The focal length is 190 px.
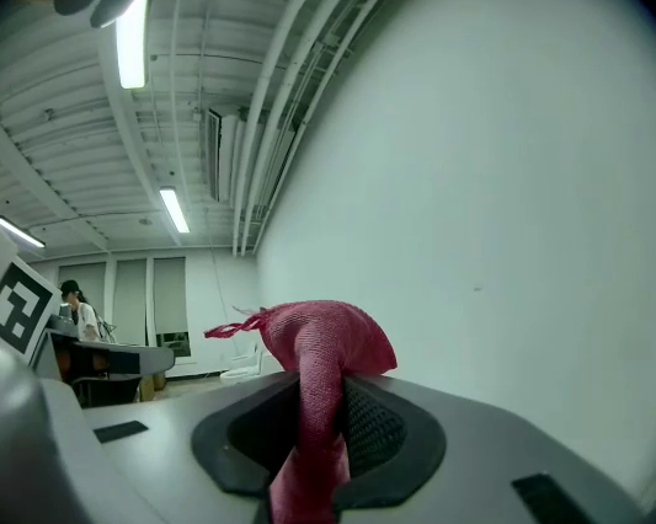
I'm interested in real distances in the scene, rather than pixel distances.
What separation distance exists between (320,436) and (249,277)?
4.144 m

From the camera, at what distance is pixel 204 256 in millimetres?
3590

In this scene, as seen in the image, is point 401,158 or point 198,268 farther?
point 198,268

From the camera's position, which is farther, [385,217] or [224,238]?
[224,238]

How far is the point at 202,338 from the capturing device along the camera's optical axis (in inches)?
120.64

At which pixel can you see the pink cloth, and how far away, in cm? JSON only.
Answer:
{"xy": [320, 374], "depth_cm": 8.5}

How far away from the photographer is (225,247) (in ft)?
12.608

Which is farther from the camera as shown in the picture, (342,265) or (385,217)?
(342,265)

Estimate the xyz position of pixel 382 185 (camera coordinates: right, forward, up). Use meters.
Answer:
(0.247, 0.810, 0.354)

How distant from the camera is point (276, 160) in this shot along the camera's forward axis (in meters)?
1.810

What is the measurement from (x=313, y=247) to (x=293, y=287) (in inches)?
23.72

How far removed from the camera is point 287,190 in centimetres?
196.4

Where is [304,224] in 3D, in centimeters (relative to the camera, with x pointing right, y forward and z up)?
(-20.1, 158.6, 32.6)

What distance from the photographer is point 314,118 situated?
1393 millimetres

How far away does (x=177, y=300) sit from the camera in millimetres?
3117

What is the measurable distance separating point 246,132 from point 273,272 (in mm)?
1752

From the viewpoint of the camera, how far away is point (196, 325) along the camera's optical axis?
122.12 inches

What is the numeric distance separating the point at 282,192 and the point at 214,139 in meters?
0.923
